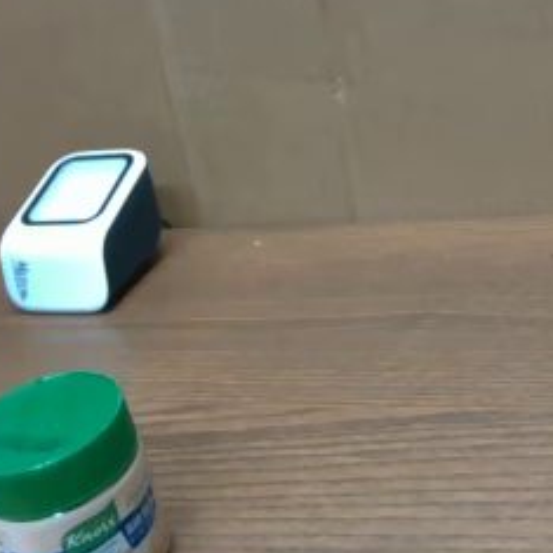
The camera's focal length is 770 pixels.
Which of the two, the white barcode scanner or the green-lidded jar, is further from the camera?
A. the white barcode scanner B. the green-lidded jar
A.
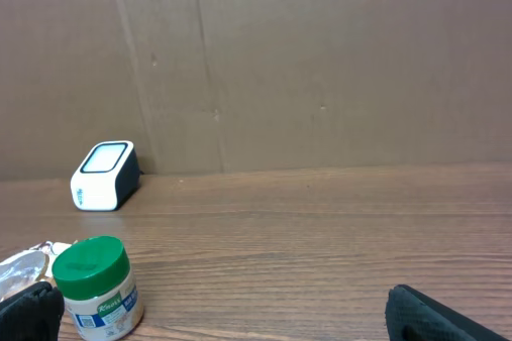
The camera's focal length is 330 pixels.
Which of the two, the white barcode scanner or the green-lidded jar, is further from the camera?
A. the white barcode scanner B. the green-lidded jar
A.
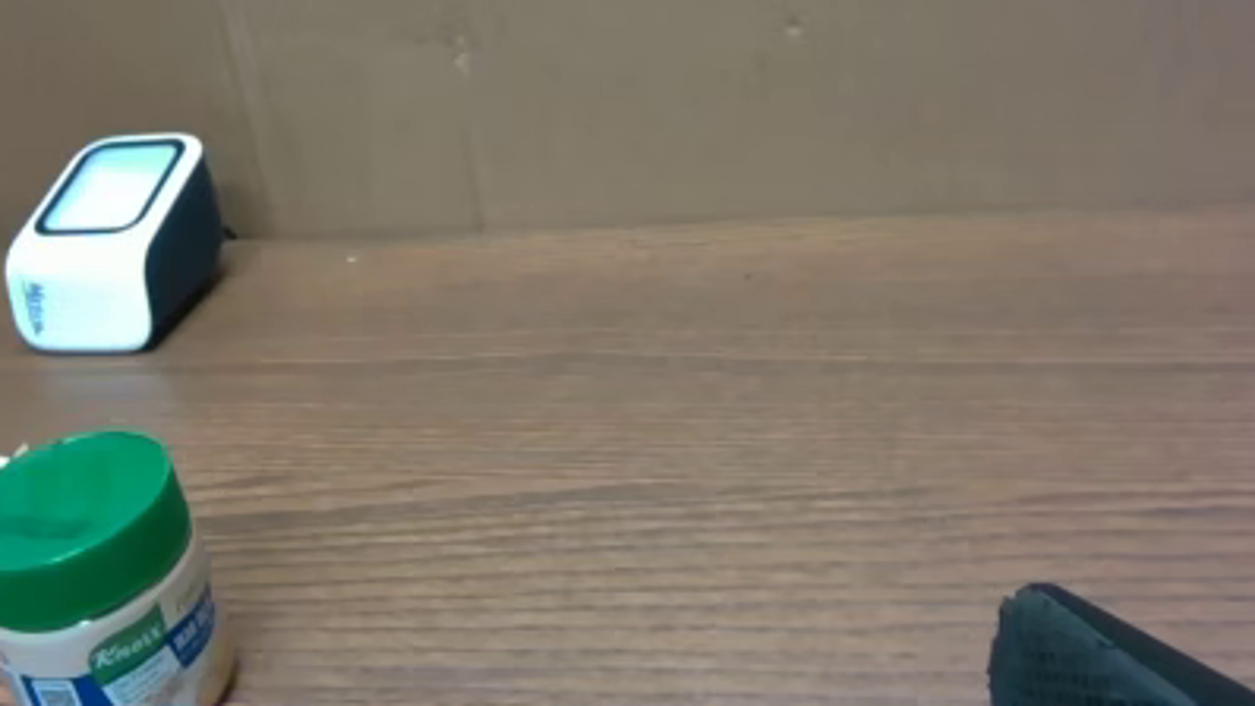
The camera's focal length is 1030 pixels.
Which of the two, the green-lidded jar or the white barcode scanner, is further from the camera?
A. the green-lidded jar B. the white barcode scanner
B.
